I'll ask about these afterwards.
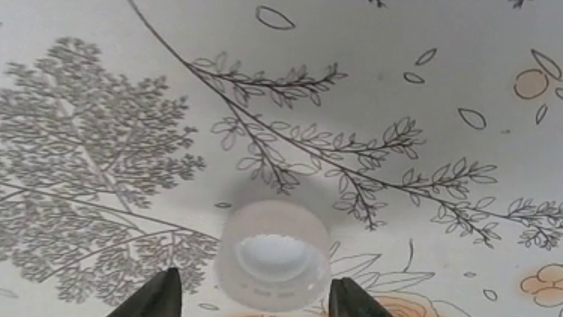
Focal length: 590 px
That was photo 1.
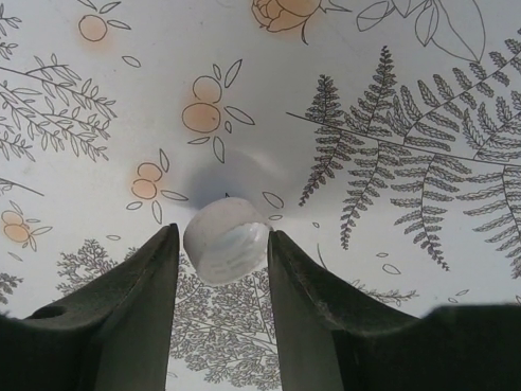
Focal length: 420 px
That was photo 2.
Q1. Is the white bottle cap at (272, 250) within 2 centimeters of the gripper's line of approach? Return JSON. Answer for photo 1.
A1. {"result": true}

